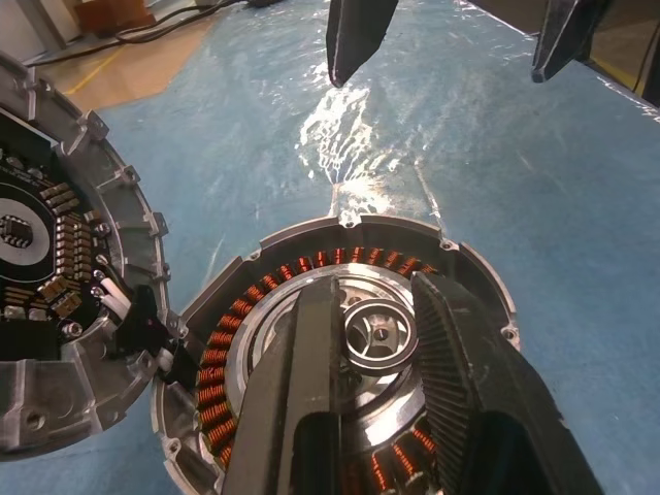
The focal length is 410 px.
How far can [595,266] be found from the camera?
13.8cm

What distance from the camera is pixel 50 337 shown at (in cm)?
8.4

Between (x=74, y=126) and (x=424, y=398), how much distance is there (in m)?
0.117

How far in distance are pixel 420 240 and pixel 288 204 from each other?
0.107 metres

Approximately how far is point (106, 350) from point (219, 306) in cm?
4.0

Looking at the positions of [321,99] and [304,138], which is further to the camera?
[321,99]

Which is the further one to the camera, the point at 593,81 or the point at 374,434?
the point at 593,81

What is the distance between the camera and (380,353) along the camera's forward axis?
100mm

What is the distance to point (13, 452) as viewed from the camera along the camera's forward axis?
0.066 meters

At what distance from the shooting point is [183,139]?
0.330 meters

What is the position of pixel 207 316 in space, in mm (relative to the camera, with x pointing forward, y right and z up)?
(127, -39, -21)

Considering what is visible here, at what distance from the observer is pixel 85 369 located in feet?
0.276

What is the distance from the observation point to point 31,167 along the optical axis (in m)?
0.097

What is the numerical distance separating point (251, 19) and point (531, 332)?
685 mm

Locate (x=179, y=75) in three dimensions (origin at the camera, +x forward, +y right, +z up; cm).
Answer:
(48.7, -18.4, 21.2)

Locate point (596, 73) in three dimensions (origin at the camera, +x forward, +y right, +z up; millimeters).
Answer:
(241, 160, 107)

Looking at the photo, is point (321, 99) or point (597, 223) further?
point (321, 99)

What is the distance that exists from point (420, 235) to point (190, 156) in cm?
23.0

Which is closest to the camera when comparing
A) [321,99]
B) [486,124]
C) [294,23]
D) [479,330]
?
[479,330]

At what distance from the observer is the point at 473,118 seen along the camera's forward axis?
0.237 m

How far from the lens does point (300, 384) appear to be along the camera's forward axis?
0.211ft

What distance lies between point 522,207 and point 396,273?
0.276ft

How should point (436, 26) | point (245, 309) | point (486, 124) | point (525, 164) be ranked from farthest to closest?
point (436, 26) > point (486, 124) > point (525, 164) > point (245, 309)
